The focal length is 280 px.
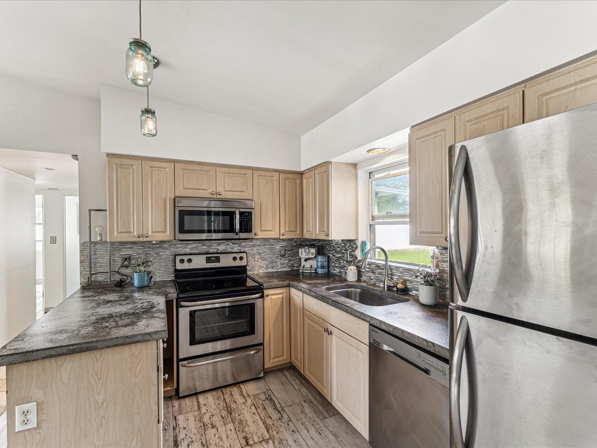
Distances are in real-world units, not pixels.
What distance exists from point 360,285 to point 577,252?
6.25 feet

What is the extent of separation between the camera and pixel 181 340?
7.81 ft

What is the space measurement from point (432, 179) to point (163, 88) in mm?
2266

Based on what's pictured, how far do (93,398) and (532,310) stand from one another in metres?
1.83

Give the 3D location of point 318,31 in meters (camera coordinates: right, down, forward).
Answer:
(0.11, -1.07, 1.58)

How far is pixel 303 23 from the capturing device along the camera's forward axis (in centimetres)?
153

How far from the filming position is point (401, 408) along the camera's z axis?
151 cm

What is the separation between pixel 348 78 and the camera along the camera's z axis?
203 centimetres

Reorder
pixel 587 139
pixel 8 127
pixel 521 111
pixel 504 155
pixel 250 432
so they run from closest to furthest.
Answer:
pixel 587 139 < pixel 504 155 < pixel 521 111 < pixel 250 432 < pixel 8 127

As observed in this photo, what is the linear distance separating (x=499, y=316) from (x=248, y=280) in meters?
2.34

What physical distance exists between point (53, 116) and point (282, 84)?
2.17m

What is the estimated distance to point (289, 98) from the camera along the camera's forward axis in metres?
2.42

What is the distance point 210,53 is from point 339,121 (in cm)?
122

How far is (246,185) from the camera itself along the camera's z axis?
305cm

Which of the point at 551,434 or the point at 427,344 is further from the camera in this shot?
the point at 427,344

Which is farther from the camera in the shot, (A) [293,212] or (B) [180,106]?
(A) [293,212]

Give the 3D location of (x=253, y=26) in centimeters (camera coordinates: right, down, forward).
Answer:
(-25, -111, 159)

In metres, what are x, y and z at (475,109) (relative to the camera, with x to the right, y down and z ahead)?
(0.90, -0.58, 1.44)

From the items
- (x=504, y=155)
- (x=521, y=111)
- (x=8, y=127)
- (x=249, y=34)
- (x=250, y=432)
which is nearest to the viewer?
(x=504, y=155)

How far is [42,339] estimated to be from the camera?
1340 millimetres

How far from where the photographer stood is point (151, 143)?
2594mm

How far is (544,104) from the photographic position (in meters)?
1.17
